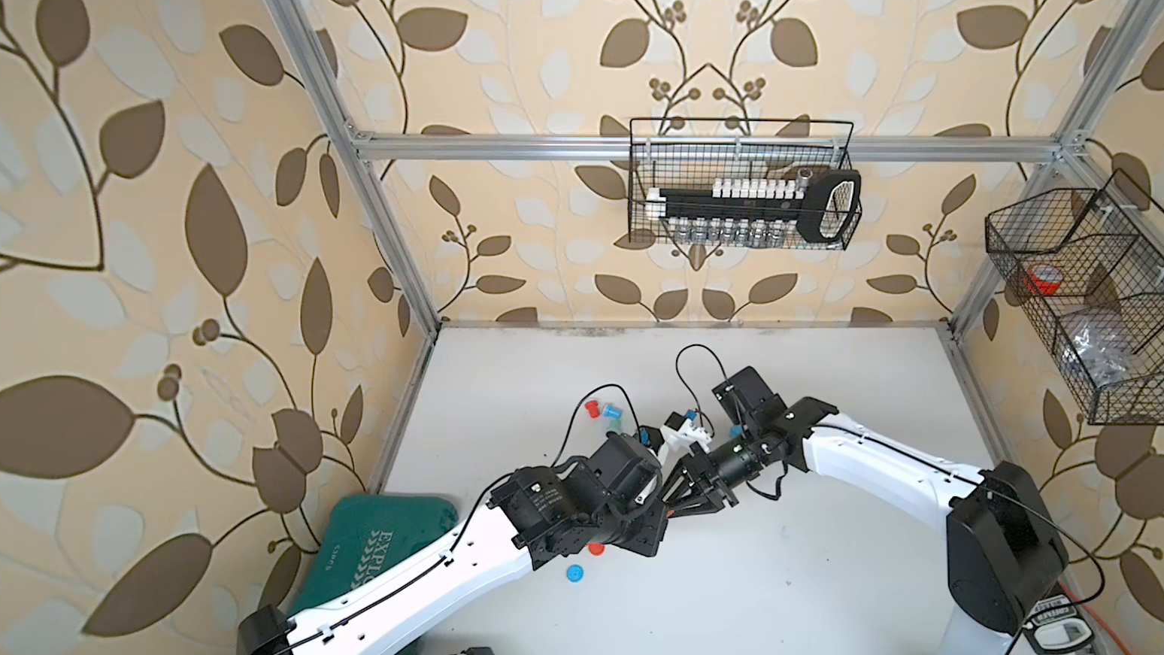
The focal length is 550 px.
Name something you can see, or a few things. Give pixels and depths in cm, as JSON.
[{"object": "socket rail tool black", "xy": [820, 204], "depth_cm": 84.6}]
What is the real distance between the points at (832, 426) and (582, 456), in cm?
27.9
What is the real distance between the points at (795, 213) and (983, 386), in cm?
64.4
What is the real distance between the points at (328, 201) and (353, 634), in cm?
75.5
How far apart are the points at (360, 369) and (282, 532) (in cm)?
31.2
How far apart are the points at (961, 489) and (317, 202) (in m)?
0.997
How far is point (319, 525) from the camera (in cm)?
87.9
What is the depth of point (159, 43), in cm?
60.5
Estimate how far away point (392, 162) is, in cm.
97.9
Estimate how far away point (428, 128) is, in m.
0.930
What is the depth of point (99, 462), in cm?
54.5
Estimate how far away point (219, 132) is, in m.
0.686
